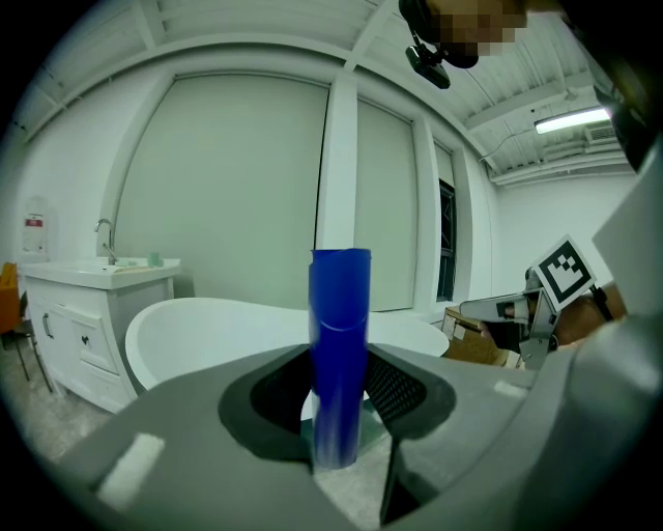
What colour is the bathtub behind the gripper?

White

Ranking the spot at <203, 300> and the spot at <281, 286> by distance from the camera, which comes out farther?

the spot at <281, 286>

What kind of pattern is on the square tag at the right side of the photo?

A black and white blocky marker pattern

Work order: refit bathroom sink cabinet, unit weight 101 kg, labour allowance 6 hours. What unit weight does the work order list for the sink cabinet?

The listed unit weight is 101 kg.

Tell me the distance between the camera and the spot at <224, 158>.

76.8 centimetres

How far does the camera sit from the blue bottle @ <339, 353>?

8.8 centimetres

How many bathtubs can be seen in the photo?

There is one bathtub.

